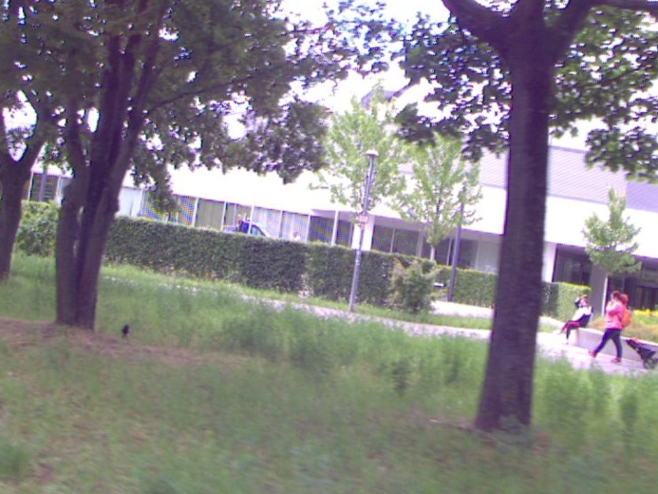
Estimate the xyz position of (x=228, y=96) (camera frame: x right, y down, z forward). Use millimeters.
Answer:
(-1018, -1476, 9551)

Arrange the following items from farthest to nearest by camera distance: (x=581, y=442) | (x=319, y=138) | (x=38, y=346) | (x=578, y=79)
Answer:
1. (x=319, y=138)
2. (x=578, y=79)
3. (x=38, y=346)
4. (x=581, y=442)

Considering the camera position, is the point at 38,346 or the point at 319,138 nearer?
the point at 38,346

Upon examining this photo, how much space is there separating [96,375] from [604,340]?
49.4ft

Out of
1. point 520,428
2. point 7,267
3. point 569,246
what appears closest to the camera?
point 520,428

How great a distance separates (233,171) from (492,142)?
155 inches

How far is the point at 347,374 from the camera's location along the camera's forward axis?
10.8 meters

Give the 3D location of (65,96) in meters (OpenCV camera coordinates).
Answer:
(-2.00, -1.10, 7.17)

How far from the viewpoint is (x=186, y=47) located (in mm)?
9751

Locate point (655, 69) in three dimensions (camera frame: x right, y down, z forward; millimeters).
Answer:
(3960, -2063, 11270)

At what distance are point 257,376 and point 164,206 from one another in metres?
9.10

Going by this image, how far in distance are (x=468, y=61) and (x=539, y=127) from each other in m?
4.58

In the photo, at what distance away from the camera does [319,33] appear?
11162 mm

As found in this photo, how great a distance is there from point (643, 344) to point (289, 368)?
515 inches

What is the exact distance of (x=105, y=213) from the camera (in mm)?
10076

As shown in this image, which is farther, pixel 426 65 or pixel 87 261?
pixel 426 65

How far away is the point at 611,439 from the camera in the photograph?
8.06 m

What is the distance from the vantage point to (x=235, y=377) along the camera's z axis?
8.97 m

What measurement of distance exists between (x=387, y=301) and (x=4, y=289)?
1212cm

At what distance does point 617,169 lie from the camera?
37.6ft

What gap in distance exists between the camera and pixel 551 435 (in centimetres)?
747

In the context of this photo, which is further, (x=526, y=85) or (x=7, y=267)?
(x=7, y=267)

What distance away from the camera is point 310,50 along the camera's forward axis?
943 cm
